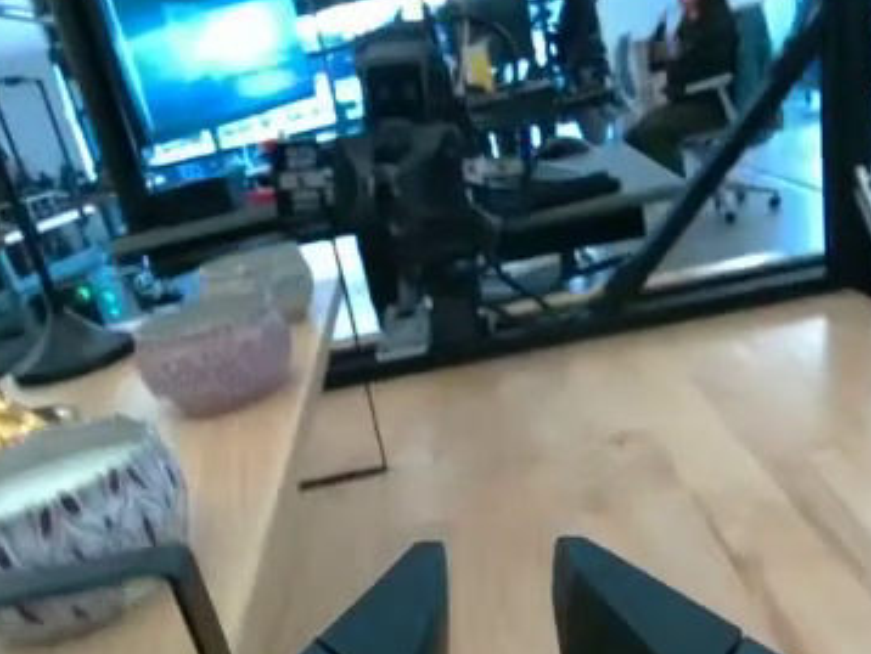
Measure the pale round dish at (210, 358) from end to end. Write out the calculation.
Actual span ≈ 5.9 cm
Edge pixels: (145, 379), (288, 331)
Span in pixels = √((288 − 145)² + (379 − 331)²) = 151 px
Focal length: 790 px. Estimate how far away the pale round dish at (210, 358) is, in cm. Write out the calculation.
Depth = focal length × actual span ÷ span in pixels = 790 × 5.9 ÷ 151 = 30.9 cm
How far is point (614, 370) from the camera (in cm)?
66.0
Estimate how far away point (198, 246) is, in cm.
108.1
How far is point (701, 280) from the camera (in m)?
0.77
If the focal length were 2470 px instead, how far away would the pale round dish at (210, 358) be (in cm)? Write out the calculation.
Depth = focal length × actual span ÷ span in pixels = 2470 × 5.9 ÷ 151 = 96.5 cm
